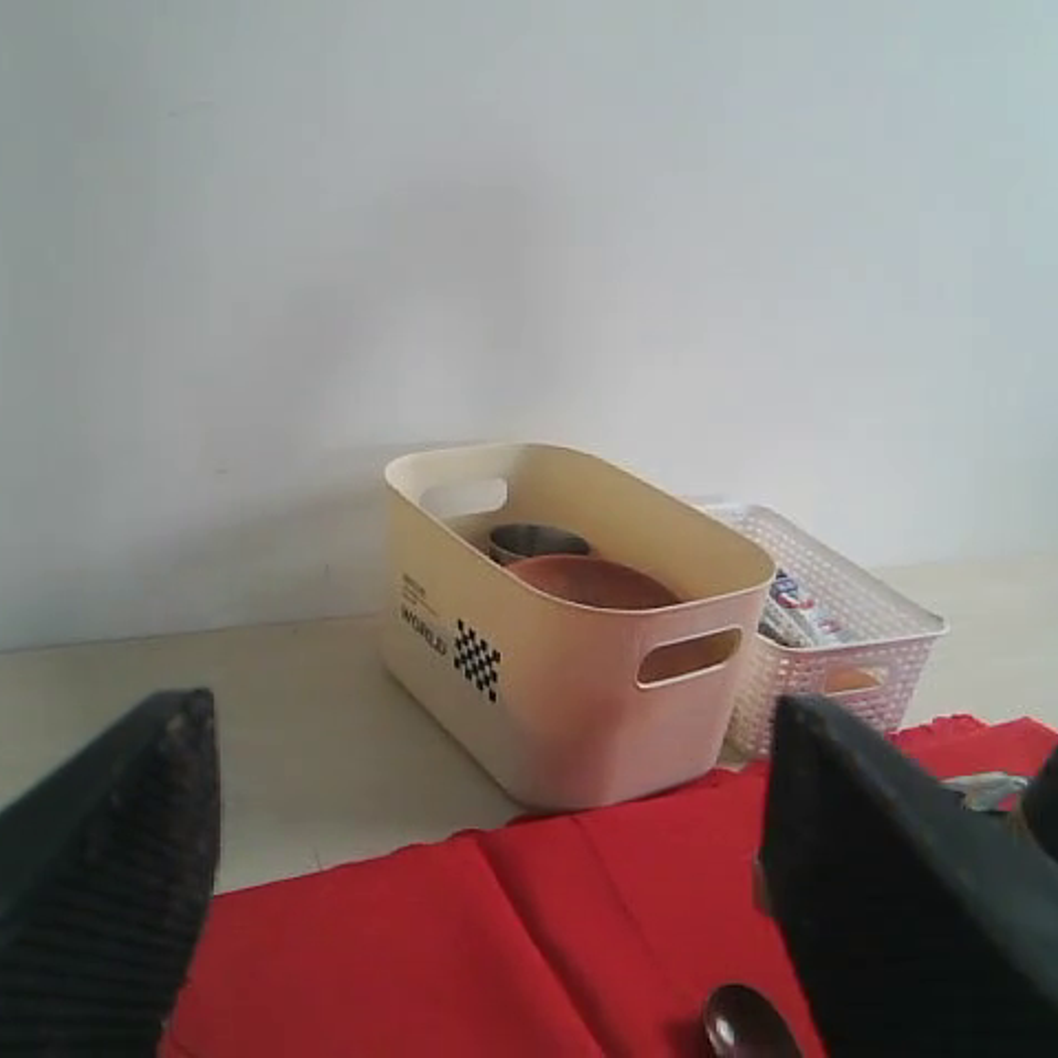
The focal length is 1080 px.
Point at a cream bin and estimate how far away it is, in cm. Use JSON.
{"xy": [574, 664], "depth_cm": 56.8}
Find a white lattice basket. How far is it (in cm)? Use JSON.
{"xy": [862, 642], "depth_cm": 67.2}
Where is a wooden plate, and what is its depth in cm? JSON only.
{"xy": [589, 578], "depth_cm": 69.5}
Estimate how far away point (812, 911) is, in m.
0.106
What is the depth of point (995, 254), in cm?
89.4
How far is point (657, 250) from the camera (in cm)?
77.2
